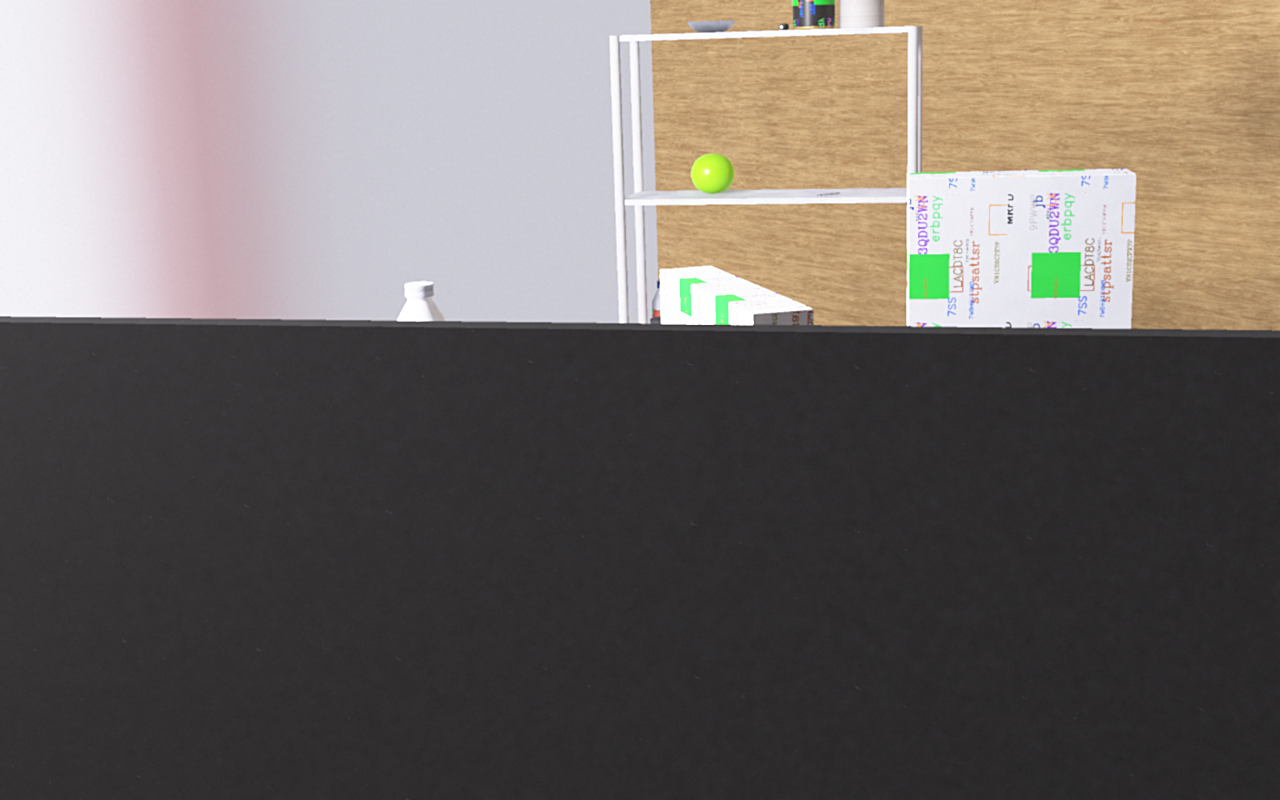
Tell me if point [1062, 192] is farther away than point [1195, 258].
(a) No
(b) Yes
Answer: (a)
Determine whether point [754, 107] is positioned farther from the camera than point [1054, 325].
(a) No
(b) Yes
Answer: (b)
Camera distance of point [890, 292]?
(a) 3.5m
(b) 5.7m
Answer: (b)
From this vantage point, how far off is point [959, 325]?
(a) 1.5m
(b) 2.1m
Answer: (a)
From this vantage point, how far off is point [1198, 315]?
(a) 4.6m
(b) 2.2m
Answer: (a)
Distance from point [1198, 315] to point [754, 107]?
(a) 3.1m
(b) 4.5m
(c) 2.1m
Answer: (c)
